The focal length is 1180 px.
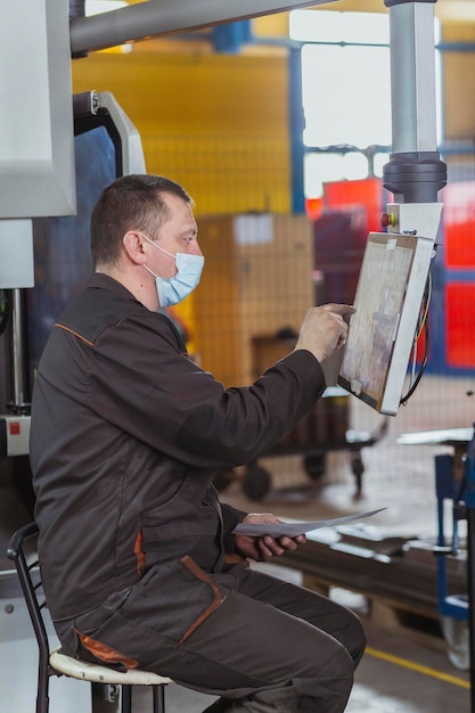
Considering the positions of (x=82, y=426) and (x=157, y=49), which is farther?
(x=157, y=49)

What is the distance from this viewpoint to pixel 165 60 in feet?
33.1

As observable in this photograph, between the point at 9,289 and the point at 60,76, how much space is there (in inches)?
25.5

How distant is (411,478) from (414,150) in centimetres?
596

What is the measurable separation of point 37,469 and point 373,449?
22.3ft

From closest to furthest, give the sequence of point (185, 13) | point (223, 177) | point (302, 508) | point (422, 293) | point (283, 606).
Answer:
point (422, 293), point (283, 606), point (185, 13), point (302, 508), point (223, 177)

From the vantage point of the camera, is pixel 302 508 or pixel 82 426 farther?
pixel 302 508

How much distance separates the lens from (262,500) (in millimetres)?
7457

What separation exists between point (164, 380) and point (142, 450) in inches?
5.9

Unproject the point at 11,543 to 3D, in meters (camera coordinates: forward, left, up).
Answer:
(2.50, 0.48, -0.40)

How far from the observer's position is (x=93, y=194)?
11.6ft

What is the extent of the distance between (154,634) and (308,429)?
5379 mm

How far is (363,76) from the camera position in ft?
36.7

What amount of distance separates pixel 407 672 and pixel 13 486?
1.73 metres

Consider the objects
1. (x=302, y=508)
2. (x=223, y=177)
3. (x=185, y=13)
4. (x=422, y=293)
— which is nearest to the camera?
(x=422, y=293)

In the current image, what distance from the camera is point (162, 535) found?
228 centimetres

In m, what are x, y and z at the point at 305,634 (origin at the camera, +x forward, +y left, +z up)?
(2.30, -0.13, -0.54)

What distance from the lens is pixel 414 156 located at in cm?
229

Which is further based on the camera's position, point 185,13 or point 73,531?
point 185,13

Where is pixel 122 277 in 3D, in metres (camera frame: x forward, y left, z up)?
(2.43, 0.24, 0.16)

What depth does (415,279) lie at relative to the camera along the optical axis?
2.10m

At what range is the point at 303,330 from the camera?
2.46 metres

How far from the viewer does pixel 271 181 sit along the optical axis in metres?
9.61
